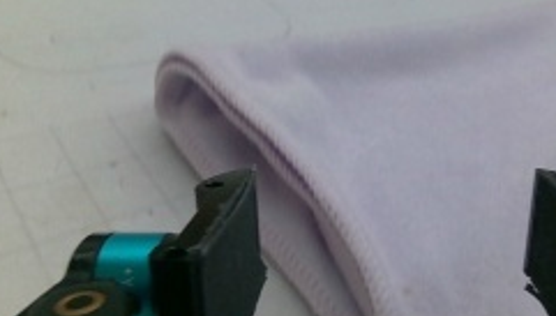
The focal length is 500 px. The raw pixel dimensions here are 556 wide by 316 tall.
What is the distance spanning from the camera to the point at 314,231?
154 mm

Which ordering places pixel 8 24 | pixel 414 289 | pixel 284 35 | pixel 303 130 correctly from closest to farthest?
pixel 414 289
pixel 303 130
pixel 8 24
pixel 284 35

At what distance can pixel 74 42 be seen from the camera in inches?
9.20

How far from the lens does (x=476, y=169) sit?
198mm

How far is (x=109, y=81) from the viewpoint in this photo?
215 mm

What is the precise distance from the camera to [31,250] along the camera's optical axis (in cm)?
14.8

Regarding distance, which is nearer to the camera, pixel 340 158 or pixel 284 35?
pixel 340 158

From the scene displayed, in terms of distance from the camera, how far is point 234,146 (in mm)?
173

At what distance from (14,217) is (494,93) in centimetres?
21.3

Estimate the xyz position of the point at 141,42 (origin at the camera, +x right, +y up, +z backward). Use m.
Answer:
(-0.061, 0.053, -0.243)

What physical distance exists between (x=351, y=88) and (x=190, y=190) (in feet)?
0.277

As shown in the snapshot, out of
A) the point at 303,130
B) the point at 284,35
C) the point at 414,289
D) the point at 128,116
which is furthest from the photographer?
the point at 284,35

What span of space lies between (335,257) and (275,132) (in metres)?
0.040

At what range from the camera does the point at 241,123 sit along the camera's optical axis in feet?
0.498

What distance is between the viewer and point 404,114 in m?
0.214

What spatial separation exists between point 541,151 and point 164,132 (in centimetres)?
16.4

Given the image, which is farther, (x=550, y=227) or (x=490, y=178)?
(x=490, y=178)

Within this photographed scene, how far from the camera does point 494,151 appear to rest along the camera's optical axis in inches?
8.25

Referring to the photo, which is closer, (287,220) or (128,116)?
(287,220)

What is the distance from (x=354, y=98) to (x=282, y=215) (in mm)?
76

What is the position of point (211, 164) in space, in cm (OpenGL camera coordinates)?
(-2.2, -0.3, -17.5)

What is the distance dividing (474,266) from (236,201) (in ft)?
0.347

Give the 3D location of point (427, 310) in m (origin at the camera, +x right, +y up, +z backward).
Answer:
(0.043, -0.043, -0.137)
